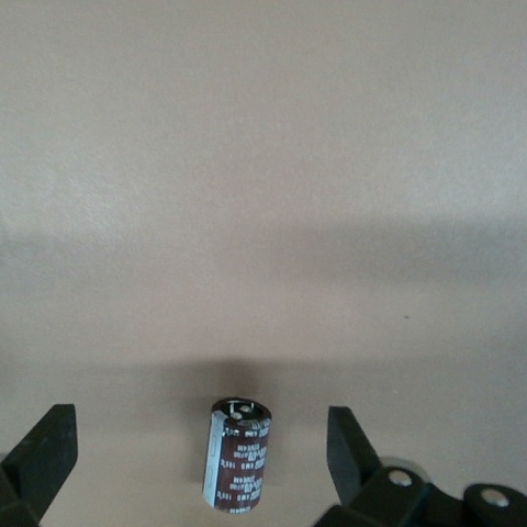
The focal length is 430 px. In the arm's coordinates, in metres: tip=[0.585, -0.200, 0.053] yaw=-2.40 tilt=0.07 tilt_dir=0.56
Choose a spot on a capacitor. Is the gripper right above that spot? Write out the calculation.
Capacitor: at (240, 422)
Spot straight below the gripper: (217, 375)
Offset right in the image ≈ 0.013 m
Offset up in the image ≈ -0.015 m
Image right, in the arm's axes = (cos(yaw), sin(yaw)) = (cos(-2.40), sin(-2.40)) = (-0.737, -0.675)
Image up, in the arm's axes = (-sin(yaw), cos(yaw)) = (0.675, -0.737)
Move = offset right × image right + offset up × image up = 0.013 × (-0.737, -0.675) + (-0.015) × (0.675, -0.737) = (-0.020, 0.002) m
New position = tip + move = (0.585, -0.200) + (-0.020, 0.002) = (0.565, -0.198) m
Length of the move = √((-0.020)² + 0.002²) = 0.02010 m
Lined up (within 0.02 m)? 0.02010 ≥ 0.02, so no
